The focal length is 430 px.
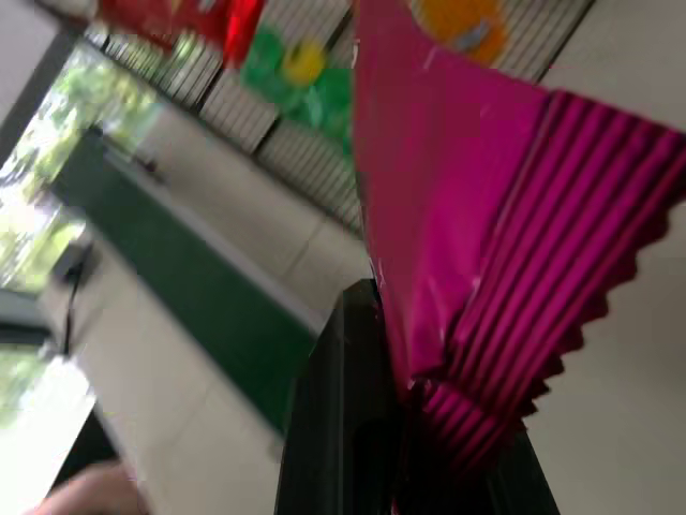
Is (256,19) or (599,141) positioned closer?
(599,141)

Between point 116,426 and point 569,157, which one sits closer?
point 569,157

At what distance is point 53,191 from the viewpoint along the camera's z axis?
60.0cm

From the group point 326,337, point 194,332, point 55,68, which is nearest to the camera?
point 326,337

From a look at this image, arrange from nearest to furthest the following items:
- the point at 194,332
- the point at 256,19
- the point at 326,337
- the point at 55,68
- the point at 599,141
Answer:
the point at 599,141, the point at 326,337, the point at 256,19, the point at 194,332, the point at 55,68

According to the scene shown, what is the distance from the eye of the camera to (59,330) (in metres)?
0.626

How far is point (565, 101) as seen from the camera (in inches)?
1.90

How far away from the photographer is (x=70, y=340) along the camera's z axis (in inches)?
23.52

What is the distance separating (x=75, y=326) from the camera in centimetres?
60.0

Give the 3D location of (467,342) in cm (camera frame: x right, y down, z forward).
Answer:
(1.7, 1.2, 5.9)

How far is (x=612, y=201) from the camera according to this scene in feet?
0.144

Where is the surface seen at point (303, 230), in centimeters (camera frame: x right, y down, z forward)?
(-4.1, -3.0, 42.4)

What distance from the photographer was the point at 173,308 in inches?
15.57

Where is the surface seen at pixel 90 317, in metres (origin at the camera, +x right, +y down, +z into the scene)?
(-0.359, 0.081, 0.588)

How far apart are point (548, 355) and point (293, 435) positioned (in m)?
0.039

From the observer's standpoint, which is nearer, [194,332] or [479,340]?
[479,340]

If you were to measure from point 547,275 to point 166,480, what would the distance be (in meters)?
0.509

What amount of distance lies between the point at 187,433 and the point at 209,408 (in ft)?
0.141

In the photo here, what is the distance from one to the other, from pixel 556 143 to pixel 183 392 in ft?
1.596

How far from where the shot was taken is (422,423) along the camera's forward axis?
6.1 centimetres

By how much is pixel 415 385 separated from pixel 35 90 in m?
0.816

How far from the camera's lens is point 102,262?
1.979ft

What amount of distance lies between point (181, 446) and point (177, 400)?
4.9cm
